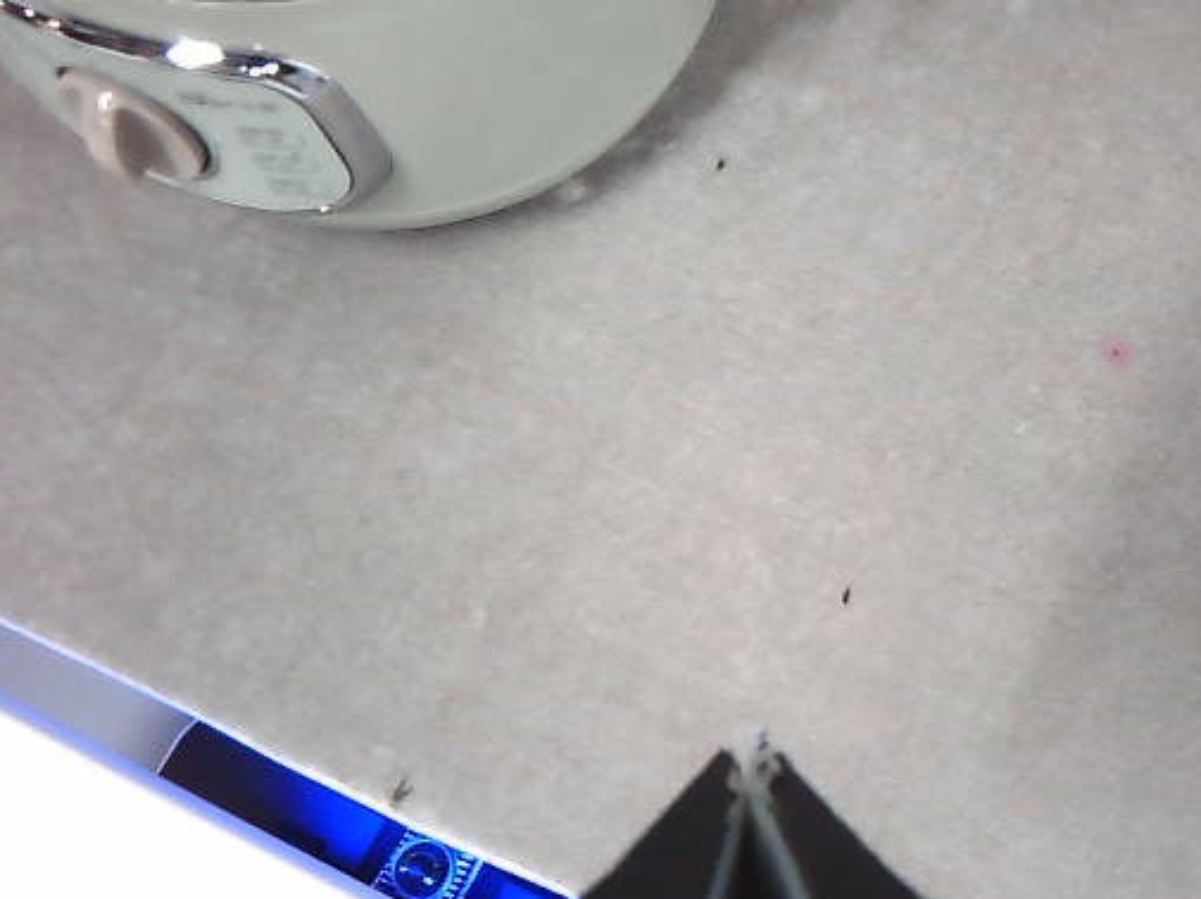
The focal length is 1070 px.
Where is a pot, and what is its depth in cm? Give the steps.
Pixel: (457, 98)
Edges: (53, 115), (645, 115)
Size in the image = 645 − 53 = 592 px
Physical size ≈ 17.8 cm
Depth = focal length × physical size / size in the image = 1070 × 17.8 / 592 = 32.2 cm
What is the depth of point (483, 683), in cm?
36.5
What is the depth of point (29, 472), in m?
0.37
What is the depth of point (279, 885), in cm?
34.7
